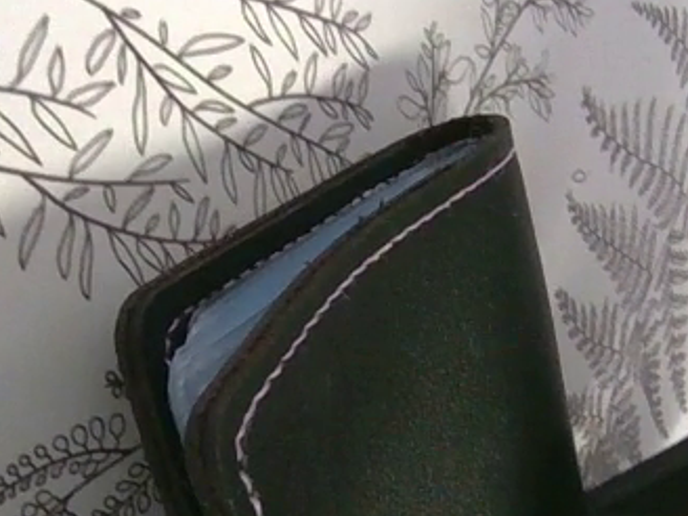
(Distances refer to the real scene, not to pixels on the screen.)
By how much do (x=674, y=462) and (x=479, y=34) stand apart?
0.081 meters

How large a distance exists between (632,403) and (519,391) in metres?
0.084

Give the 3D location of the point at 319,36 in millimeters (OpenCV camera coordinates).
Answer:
(-3, -28, 118)

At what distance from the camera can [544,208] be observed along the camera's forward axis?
0.547ft

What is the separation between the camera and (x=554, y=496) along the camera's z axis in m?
0.136

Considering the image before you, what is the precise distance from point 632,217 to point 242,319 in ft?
0.417

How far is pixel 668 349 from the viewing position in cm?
21.6

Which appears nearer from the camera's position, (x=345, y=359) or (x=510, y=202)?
(x=345, y=359)

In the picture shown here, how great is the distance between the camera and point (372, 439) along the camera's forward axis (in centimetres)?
10.1

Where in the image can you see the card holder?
[405, 397]

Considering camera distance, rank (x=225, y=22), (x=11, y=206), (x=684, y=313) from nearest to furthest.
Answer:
1. (x=11, y=206)
2. (x=225, y=22)
3. (x=684, y=313)

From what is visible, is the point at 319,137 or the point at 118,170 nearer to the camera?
the point at 118,170

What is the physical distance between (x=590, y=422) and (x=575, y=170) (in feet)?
0.166

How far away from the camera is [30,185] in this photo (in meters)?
0.087

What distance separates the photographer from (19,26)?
0.280 feet

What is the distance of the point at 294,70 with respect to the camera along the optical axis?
4.53 inches

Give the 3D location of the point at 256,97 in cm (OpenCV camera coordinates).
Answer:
(-1.1, -1.9, 11.0)

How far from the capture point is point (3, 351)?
0.084 metres
